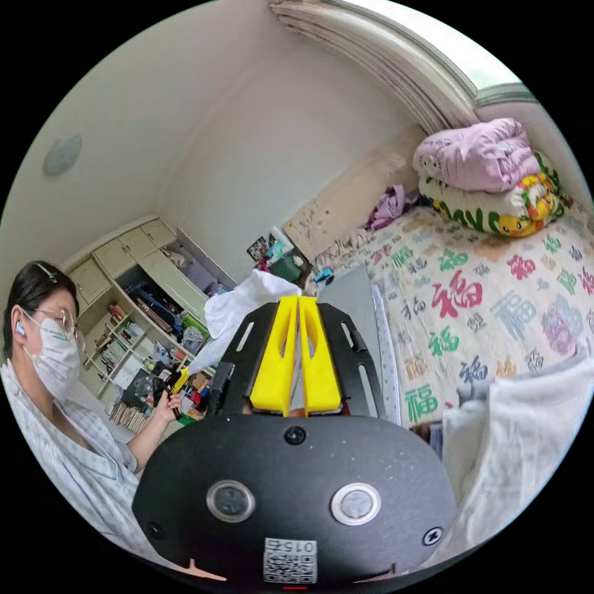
I want to know how far point (430, 382) is from the camera. 0.41m
Depth comparison between point (253, 197) and point (242, 232): which is farther? point (242, 232)
Figure out whether point (201, 244) or point (325, 275) is nearer the camera. point (325, 275)
please estimate depth for point (276, 203) 1.91m
